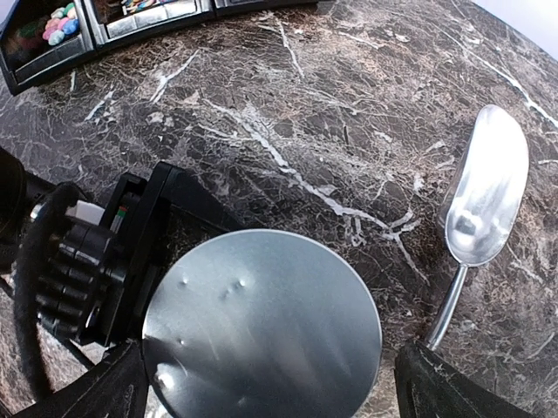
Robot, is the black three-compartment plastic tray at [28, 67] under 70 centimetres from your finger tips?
yes

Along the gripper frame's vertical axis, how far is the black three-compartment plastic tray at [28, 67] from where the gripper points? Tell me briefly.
Move 12.9 centimetres up.

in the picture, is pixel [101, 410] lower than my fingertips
Yes.

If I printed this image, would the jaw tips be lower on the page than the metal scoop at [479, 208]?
Yes.

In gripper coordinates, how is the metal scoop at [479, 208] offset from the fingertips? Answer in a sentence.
Go 14.5 centimetres to the right, 1.3 centimetres up and 9.6 centimetres forward.

